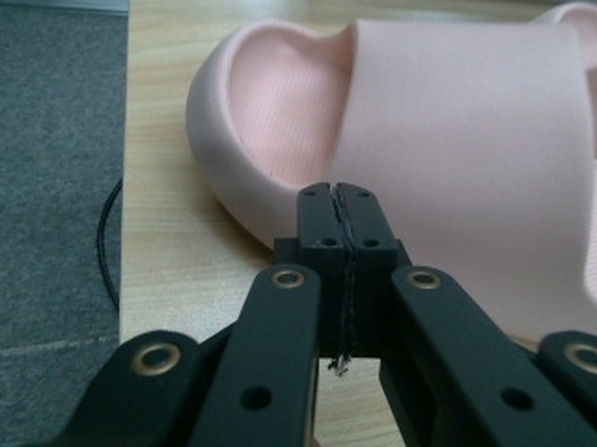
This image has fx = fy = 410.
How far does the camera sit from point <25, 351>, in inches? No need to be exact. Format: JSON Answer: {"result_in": 26}
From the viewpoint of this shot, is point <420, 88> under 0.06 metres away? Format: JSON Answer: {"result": false}
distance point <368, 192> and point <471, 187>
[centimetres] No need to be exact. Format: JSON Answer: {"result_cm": 4}
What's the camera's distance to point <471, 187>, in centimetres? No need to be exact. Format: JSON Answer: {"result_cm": 13}
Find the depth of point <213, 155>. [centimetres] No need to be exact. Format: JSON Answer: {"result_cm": 15}
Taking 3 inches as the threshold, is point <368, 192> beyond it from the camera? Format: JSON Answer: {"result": true}
